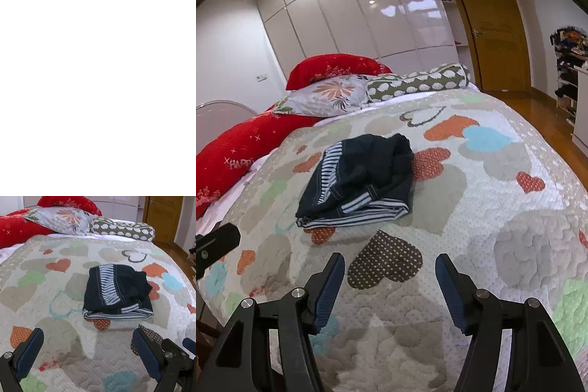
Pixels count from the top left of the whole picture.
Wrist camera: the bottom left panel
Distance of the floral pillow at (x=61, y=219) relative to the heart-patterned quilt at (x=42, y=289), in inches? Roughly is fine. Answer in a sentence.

The direct distance between the heart-patterned quilt at (x=42, y=289) and the floral pillow at (x=61, y=219) works out to 21 inches.

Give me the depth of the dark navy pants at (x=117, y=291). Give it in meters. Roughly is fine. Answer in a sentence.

The dark navy pants at (x=117, y=291) appears at a camera distance of 0.26 meters.

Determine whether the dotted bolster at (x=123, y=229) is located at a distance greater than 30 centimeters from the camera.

yep

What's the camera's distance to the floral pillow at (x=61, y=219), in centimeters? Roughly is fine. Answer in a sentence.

In this image, the depth of the floral pillow at (x=61, y=219) is roughly 61 centimeters.

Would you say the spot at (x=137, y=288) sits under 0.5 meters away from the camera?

yep

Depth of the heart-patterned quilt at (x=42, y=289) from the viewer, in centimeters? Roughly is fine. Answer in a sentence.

Looking through the camera, the heart-patterned quilt at (x=42, y=289) is about 31 centimeters away.

